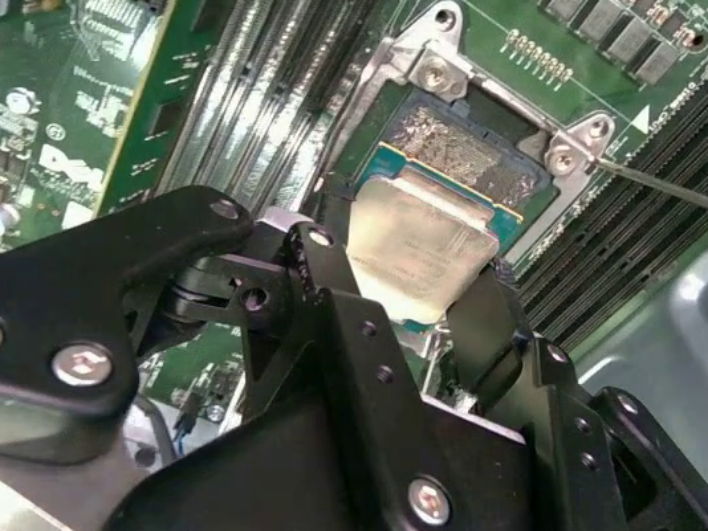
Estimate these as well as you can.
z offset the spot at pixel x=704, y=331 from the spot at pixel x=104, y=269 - 3.5 inches
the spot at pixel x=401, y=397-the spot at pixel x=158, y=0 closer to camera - The spot at pixel x=401, y=397
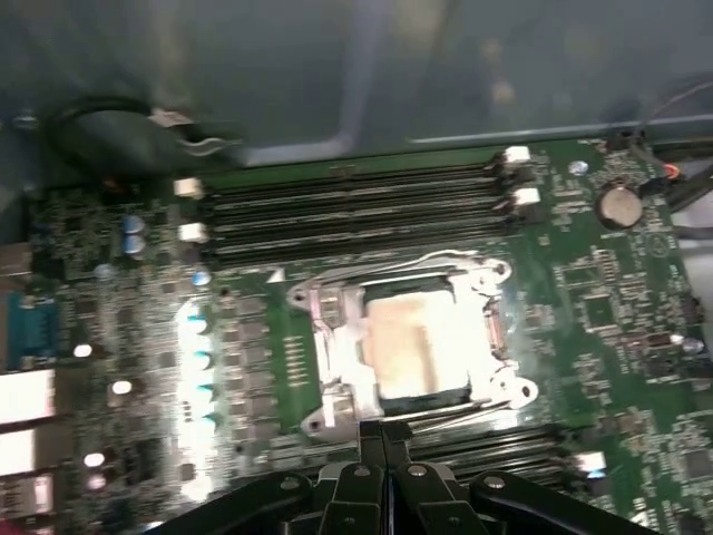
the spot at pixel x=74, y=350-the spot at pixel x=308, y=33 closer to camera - The spot at pixel x=308, y=33
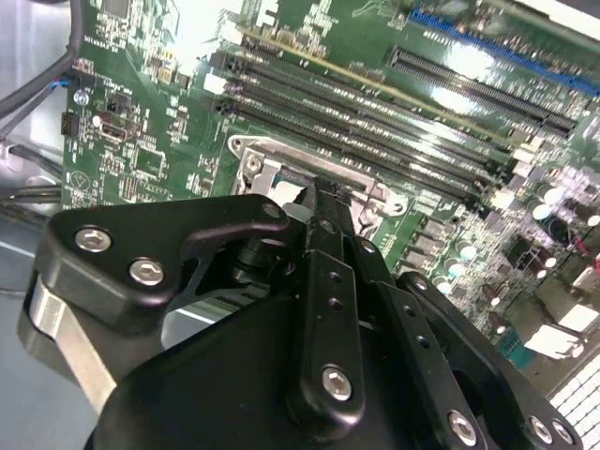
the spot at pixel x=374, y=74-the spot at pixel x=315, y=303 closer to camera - The spot at pixel x=315, y=303
